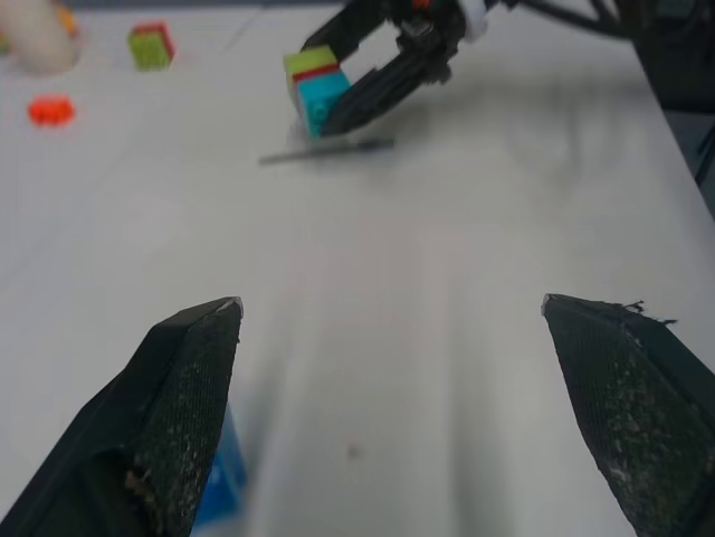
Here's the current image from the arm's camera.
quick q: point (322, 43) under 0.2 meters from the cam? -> nope
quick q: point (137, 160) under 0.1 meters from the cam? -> nope
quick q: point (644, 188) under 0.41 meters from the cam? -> yep
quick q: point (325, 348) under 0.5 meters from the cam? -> yep
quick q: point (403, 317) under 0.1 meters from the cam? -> nope
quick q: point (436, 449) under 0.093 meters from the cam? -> nope
